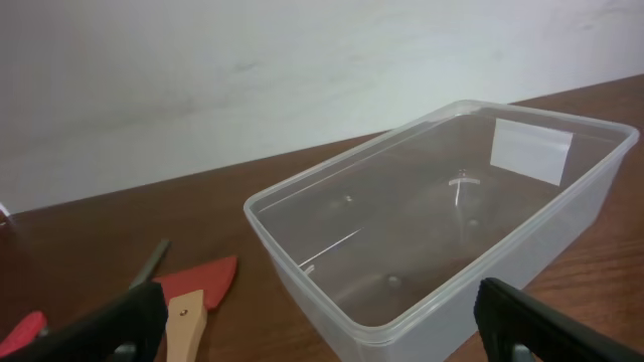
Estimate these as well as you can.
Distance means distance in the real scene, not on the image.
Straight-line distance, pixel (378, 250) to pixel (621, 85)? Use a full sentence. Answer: The distance of pixel (378, 250) from pixel (621, 85) is about 62.1 centimeters.
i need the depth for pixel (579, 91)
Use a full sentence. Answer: Looking through the camera, pixel (579, 91) is about 62.4 centimeters away.
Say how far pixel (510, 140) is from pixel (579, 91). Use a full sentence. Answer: In the real scene, pixel (510, 140) and pixel (579, 91) are separated by 38.6 centimeters, point to point.
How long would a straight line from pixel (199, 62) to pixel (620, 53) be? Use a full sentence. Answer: distance from pixel (199, 62) to pixel (620, 53) is roughly 77.9 centimeters
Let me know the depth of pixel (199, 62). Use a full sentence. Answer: Relative to the camera, pixel (199, 62) sits at a depth of 54.1 centimeters.
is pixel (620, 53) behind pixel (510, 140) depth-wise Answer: Yes
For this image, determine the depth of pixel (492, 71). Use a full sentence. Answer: Relative to the camera, pixel (492, 71) sits at a depth of 60.7 centimeters.
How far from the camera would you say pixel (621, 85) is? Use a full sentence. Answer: The estimated depth of pixel (621, 85) from the camera is 61.2 centimeters.
